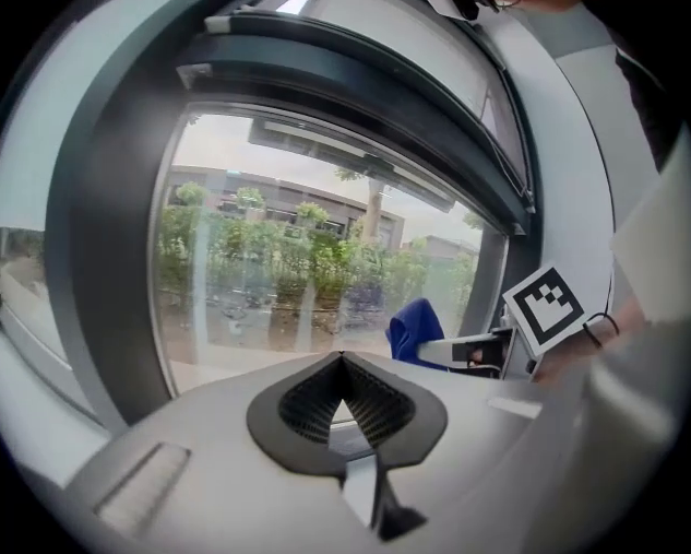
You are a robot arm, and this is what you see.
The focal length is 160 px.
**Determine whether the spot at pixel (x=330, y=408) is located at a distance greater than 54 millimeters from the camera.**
yes

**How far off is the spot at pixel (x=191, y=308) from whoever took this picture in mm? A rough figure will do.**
about 242 millimeters

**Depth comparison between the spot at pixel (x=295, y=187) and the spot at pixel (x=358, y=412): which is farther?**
the spot at pixel (x=295, y=187)

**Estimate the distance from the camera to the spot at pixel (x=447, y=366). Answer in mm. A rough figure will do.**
about 161 millimeters

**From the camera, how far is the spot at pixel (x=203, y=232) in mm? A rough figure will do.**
about 228 millimeters

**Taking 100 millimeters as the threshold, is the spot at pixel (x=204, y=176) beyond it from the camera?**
yes

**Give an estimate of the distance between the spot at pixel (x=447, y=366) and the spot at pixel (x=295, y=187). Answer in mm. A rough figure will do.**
about 352 millimeters

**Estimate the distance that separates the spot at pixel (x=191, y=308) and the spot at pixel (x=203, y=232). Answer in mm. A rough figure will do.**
about 146 millimeters

